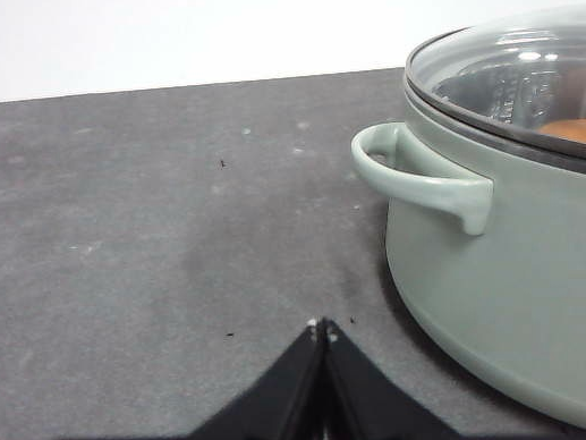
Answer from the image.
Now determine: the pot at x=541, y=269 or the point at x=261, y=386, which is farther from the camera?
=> The pot at x=541, y=269 is more distant.
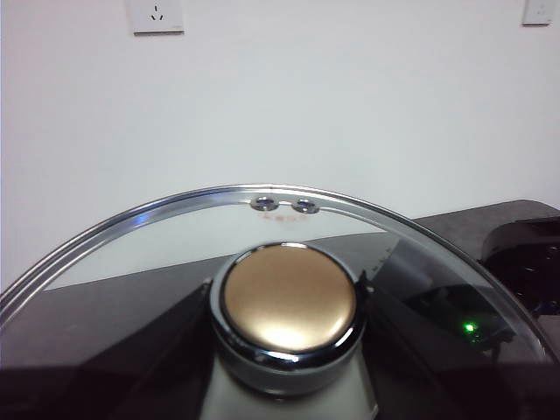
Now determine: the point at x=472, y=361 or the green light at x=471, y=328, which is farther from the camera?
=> The green light at x=471, y=328 is more distant.
